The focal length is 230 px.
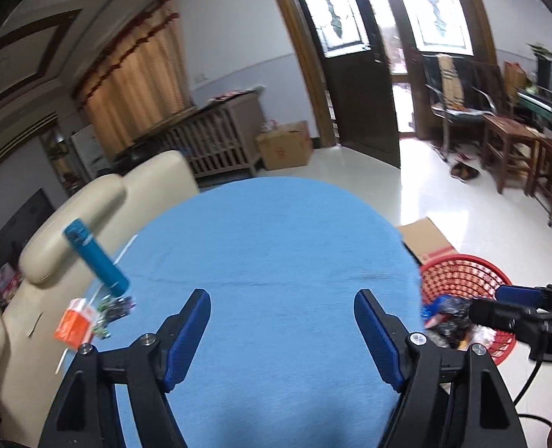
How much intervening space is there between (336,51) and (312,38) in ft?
1.236

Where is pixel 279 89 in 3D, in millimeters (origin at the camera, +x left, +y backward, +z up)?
(-29, -2196, 1438)

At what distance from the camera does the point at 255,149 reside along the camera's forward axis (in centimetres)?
219.6

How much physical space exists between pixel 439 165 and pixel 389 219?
911 millimetres

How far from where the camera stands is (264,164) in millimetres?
2371

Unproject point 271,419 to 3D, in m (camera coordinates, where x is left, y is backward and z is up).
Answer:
(0.006, -0.205, -0.233)

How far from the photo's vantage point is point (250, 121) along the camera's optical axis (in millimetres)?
2115

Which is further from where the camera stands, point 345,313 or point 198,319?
point 345,313

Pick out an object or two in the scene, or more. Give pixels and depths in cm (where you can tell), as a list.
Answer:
- blue tablecloth (273, 244): 46.8 cm
- wooden crib (220, 138): 203.2 cm
- blue bottle (95, 263): 37.4 cm
- cream chair (72, 214)
- green-purple wrapper (116, 311): 42.7 cm
- orange wrapper (74, 324)

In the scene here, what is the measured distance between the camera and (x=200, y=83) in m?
2.315

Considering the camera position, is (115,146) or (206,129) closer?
(206,129)

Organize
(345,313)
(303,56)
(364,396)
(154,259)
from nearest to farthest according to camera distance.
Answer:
(364,396), (345,313), (154,259), (303,56)

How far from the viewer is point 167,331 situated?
80 millimetres

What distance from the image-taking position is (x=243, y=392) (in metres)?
0.243

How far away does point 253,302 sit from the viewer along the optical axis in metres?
0.365

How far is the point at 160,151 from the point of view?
2284mm

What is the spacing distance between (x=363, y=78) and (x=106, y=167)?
4.128 meters

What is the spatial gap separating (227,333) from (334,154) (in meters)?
2.266
